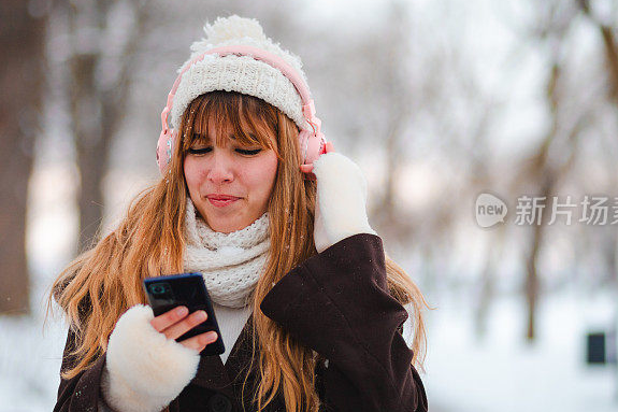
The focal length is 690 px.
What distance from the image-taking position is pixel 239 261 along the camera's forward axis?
6.10ft

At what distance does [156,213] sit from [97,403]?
0.65 metres

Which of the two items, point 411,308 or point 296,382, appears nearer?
point 296,382

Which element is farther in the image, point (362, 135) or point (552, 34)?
point (362, 135)

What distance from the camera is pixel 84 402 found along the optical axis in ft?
5.03

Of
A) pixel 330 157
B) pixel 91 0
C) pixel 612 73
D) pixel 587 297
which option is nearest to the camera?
pixel 330 157

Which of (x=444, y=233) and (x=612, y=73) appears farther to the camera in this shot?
(x=444, y=233)

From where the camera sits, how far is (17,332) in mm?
5539

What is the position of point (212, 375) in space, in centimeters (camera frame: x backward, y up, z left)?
(-177, -44, 25)

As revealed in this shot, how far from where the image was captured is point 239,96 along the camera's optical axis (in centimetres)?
190

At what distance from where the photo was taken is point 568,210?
6.98 metres

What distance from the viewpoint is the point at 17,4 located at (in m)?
7.36

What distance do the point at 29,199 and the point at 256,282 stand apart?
654cm

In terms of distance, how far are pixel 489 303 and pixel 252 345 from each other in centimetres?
1636

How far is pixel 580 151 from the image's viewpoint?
1532 cm

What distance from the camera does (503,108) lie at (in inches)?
537

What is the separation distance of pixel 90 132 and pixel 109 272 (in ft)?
39.8

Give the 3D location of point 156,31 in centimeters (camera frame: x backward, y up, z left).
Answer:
(-1285, 326, 286)

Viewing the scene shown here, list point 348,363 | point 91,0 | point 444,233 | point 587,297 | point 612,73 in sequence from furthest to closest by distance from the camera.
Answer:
point 587,297 > point 444,233 > point 91,0 > point 612,73 > point 348,363

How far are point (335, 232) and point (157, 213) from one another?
0.56 metres

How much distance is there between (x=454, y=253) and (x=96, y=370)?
24.3 m

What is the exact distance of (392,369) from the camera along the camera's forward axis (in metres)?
1.67

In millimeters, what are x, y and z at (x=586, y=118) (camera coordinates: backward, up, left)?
(-12425, 1540, -4901)
